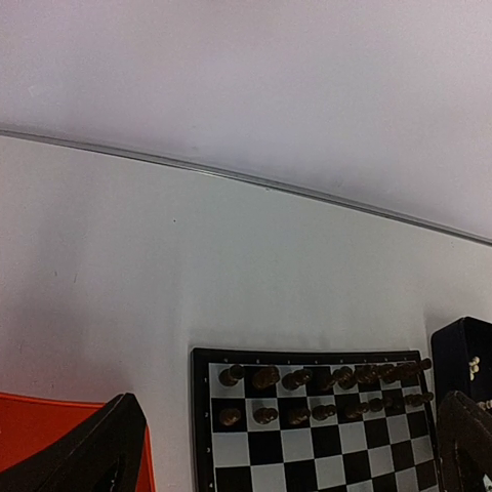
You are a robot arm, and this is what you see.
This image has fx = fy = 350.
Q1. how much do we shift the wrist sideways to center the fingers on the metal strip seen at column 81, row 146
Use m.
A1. left 0.274

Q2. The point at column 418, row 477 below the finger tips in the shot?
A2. yes

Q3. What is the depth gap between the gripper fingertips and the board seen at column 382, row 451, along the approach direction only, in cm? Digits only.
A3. 12.8

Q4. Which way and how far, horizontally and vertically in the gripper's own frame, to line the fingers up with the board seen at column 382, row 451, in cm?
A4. right 9.8 and down 24.8

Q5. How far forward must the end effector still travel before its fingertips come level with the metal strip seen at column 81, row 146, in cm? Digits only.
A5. 34.5

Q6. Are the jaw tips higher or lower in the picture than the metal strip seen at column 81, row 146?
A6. lower

